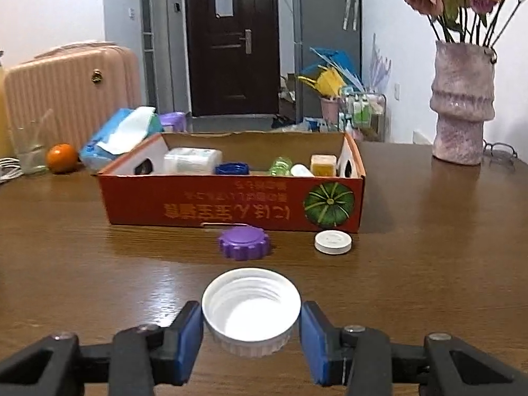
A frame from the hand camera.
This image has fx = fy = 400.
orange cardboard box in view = True
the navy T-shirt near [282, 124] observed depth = No navy T-shirt in view
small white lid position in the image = [334, 241]
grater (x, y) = Not visible
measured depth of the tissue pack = 66.5 cm
